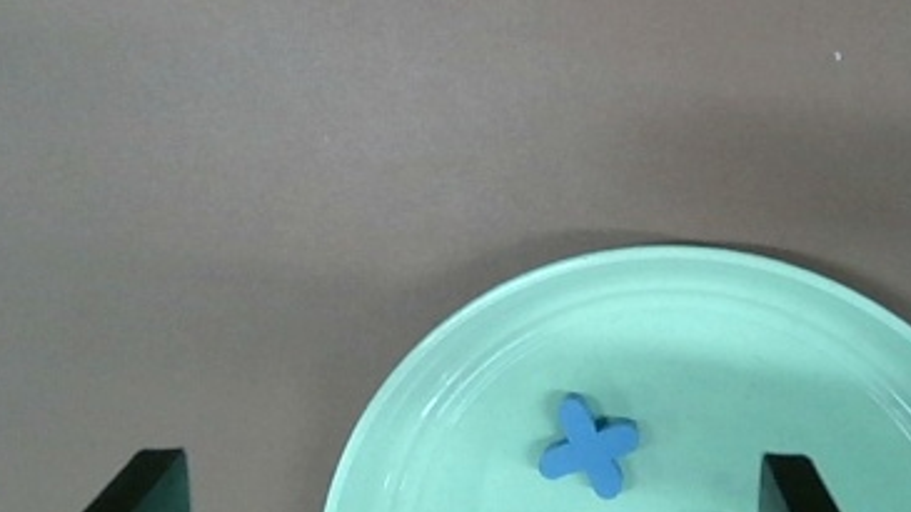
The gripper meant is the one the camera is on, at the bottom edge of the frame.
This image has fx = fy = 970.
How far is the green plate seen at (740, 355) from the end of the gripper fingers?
approx. 12.8cm
